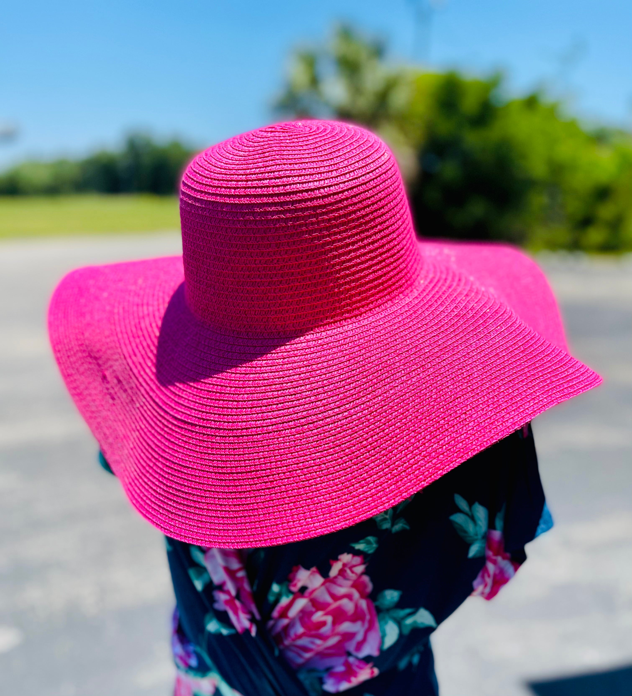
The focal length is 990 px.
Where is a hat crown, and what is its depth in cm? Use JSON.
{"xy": [295, 229], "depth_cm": 76.3}
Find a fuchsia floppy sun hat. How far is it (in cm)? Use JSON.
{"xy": [304, 346], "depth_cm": 80.2}
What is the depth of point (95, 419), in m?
0.938
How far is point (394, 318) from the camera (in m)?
0.819
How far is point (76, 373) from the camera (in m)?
0.970
